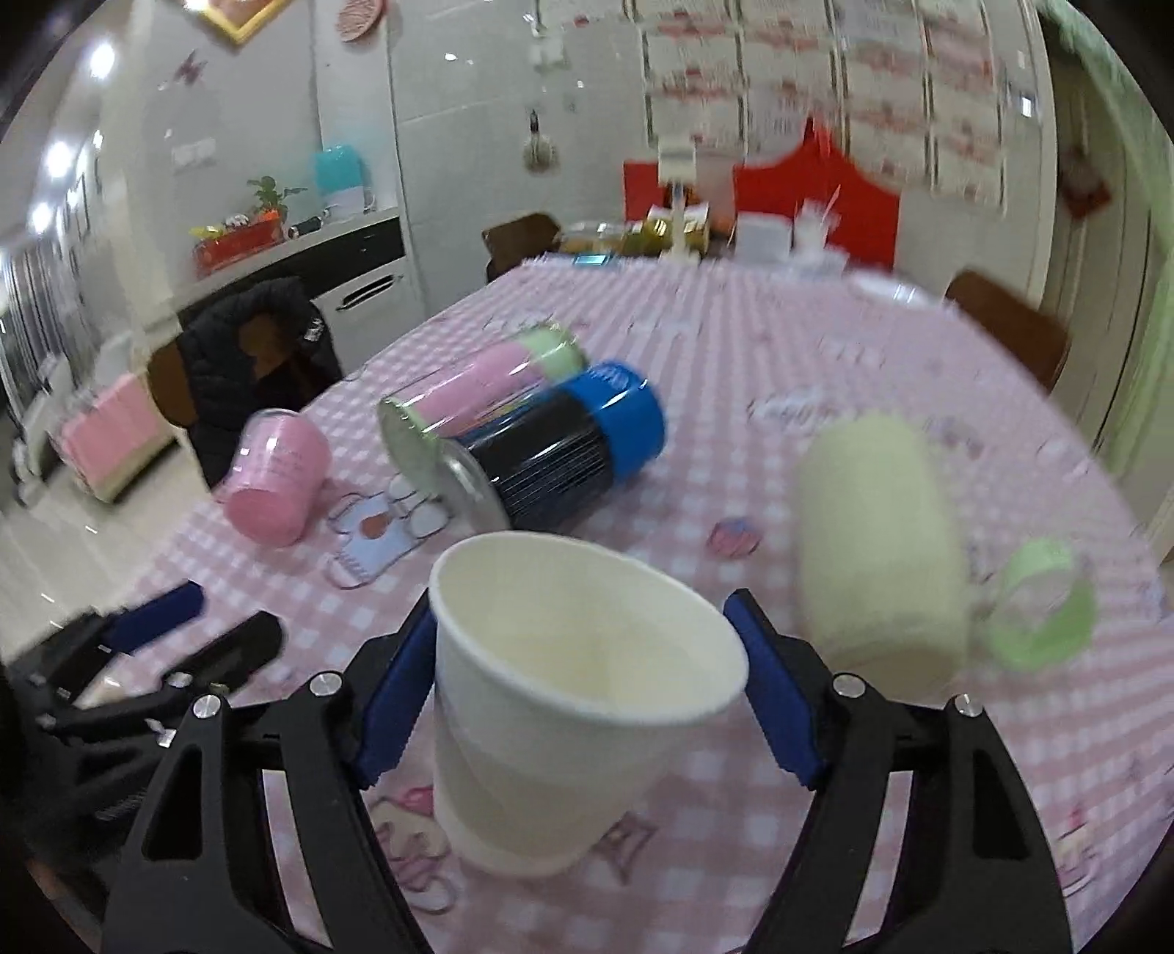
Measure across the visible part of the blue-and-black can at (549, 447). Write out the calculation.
True size ≈ 5.9 cm
Endpoints: (526, 400), (581, 510)
Size in the image = √((581 − 526)² + (510 − 400)²) = 123 px
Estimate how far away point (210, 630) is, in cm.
18.4
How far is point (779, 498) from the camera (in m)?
0.246
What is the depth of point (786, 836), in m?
0.110
